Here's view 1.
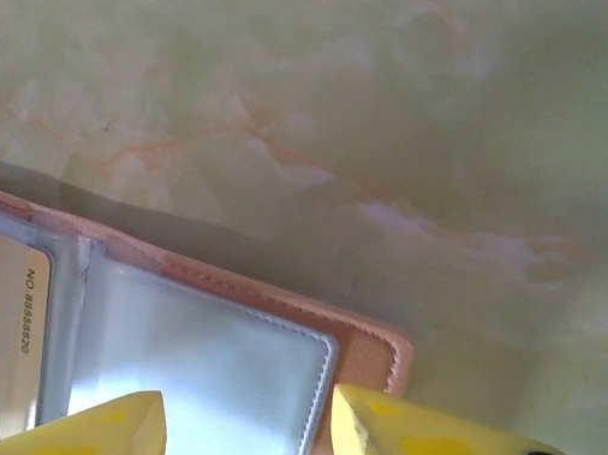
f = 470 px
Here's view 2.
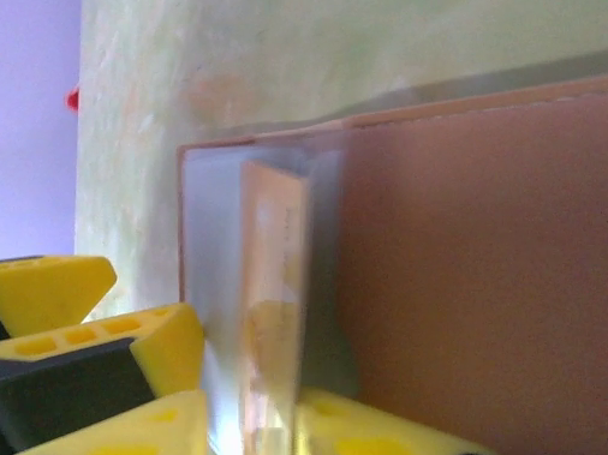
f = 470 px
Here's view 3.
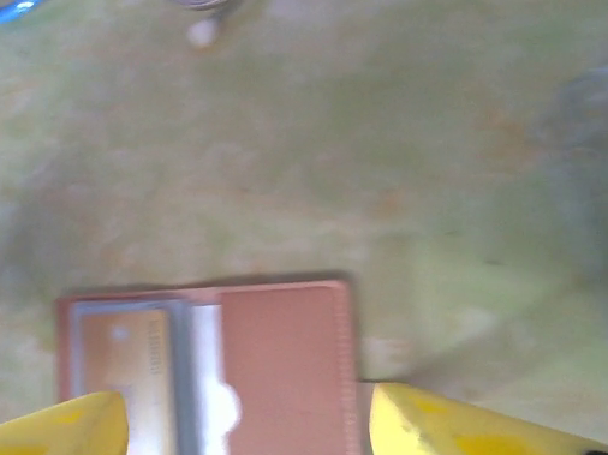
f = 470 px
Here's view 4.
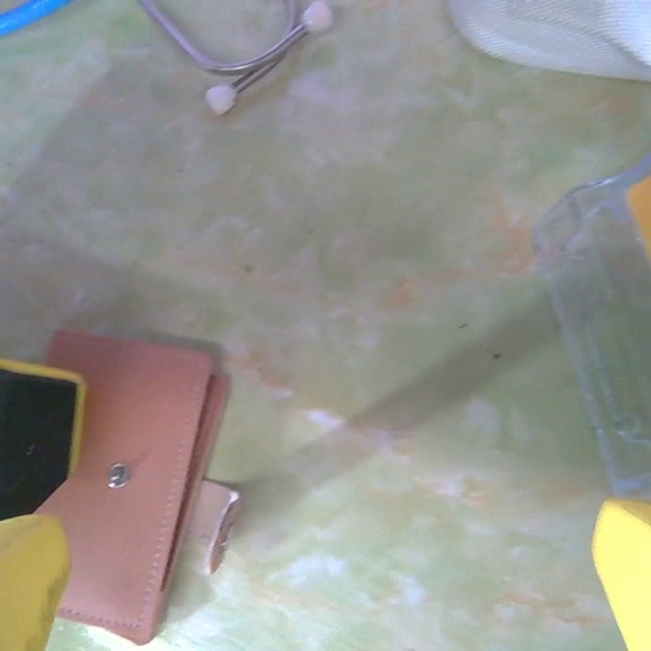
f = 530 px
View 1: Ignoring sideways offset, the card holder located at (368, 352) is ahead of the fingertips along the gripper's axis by 1.4 cm.
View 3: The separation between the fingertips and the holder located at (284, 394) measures 11.6 cm.
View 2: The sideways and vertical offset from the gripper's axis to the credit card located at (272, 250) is 0.6 cm right and 2.1 cm up.
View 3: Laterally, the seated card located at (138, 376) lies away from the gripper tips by 5.1 cm left.
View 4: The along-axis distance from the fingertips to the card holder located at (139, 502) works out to 8.5 cm.
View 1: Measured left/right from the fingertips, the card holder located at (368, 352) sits 2.7 cm right.
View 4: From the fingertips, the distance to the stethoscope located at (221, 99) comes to 20.4 cm.
